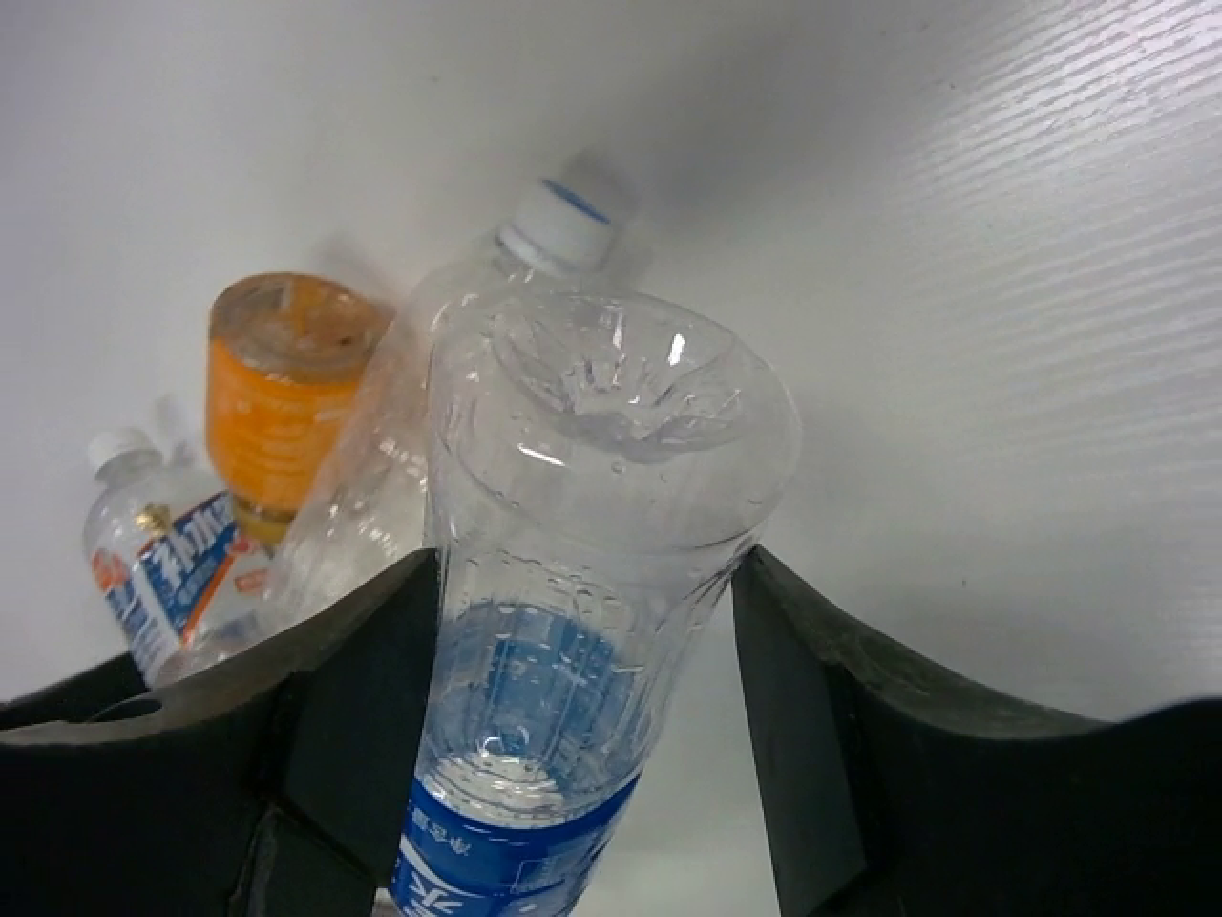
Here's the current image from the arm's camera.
**Question:** What's the orange bottle's width (centimeters)? Use a full sentence.
**Answer:** The orange bottle is roughly 4.7 centimetres across.

**Question:** What size is the orange bottle along its longest edge (centimeters)? Use a full sentence.
**Answer:** The actual length of the orange bottle is close to 8.7 centimetres.

**Question:** Please tell me whether the blue label at (180, 562) or the orange bottle is farther from the camera. Use a full sentence.
**Answer:** Of the blue label at (180, 562) and the orange bottle, the one with the larger depth is the blue label.

